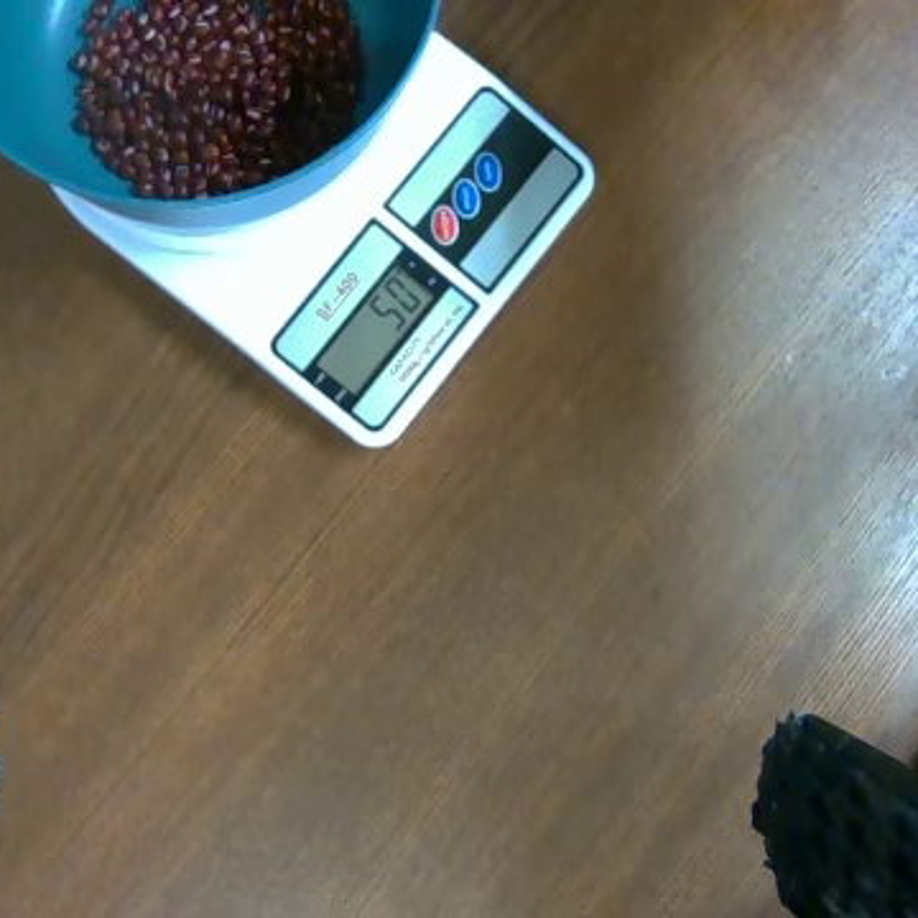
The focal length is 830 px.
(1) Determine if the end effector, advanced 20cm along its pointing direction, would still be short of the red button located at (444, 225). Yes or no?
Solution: yes
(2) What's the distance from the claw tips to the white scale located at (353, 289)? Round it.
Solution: 26cm
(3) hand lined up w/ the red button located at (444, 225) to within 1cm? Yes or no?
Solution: no
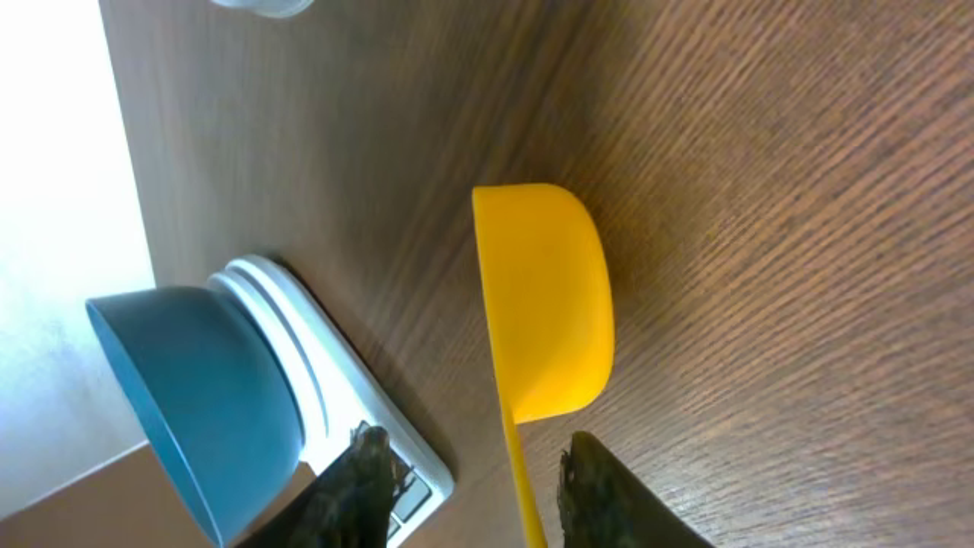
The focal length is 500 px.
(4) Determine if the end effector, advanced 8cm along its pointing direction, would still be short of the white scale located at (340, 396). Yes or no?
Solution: yes
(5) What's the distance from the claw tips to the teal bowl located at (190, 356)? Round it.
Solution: 22cm
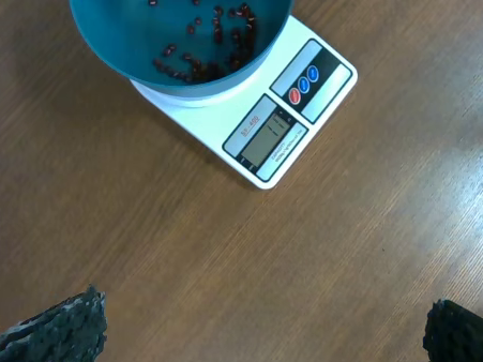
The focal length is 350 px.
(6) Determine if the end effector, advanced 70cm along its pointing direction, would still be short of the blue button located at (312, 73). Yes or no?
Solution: no
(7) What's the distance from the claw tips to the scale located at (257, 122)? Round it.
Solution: 26cm
